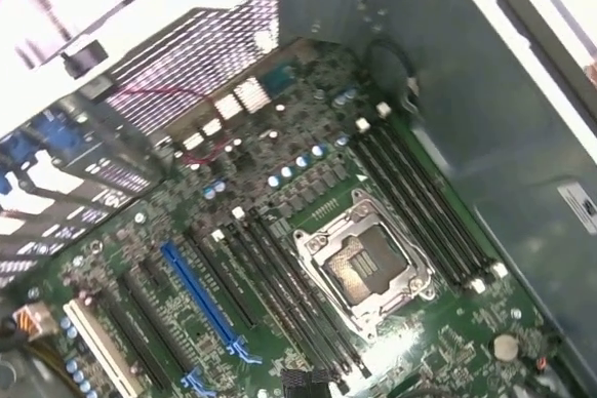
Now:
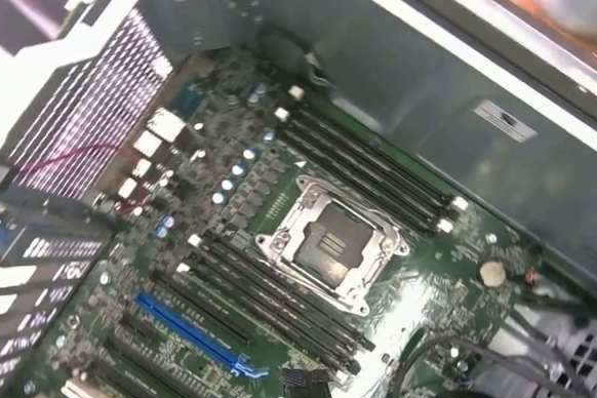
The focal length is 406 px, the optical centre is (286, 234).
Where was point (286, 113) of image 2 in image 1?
[367, 125]
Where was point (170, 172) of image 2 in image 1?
[238, 141]
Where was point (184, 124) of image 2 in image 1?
[268, 101]
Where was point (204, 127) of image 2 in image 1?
[284, 110]
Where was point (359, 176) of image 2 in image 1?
[412, 209]
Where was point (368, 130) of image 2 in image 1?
[436, 169]
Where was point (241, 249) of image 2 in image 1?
[277, 237]
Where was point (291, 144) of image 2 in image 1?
[360, 156]
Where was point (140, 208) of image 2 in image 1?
[197, 164]
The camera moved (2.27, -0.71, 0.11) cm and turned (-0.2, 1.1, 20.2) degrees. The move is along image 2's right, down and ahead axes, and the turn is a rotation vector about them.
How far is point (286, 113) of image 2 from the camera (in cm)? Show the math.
Same point in image 1: (367, 125)
Lens distortion: small
With the camera's turn undone = (367, 125) rotated by (0.2, -1.1, -20.2) degrees = (316, 104)
Shift in x = 316 - 286 = 30 px
Pixels from centre = 316 - 286 = 30 px
Depth = (focal length × move right - pixels from centre × move ahead) / shift = (406 × 2.27 - 30 × 0.11) / 30 = (921.62 - 3.3) / 30 = 918.32 / 30 = 30.6 cm
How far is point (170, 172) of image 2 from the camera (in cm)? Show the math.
Same point in image 1: (238, 141)
Lens distortion: small
With the camera's turn undone = (238, 141) rotated by (0.2, -1.1, -20.2) degrees = (201, 163)
Shift in x = 201 - 170 = 31 px
Pixels from centre = 201 - 286 = -85 px
Depth = (focal length × move right - pixels from centre × move ahead) / shift = (406 × 2.27 - (-85) × 0.11) / 31 = (921.62 - (-9.35)) / 31 = 930.97 / 31 = 30.0 cm
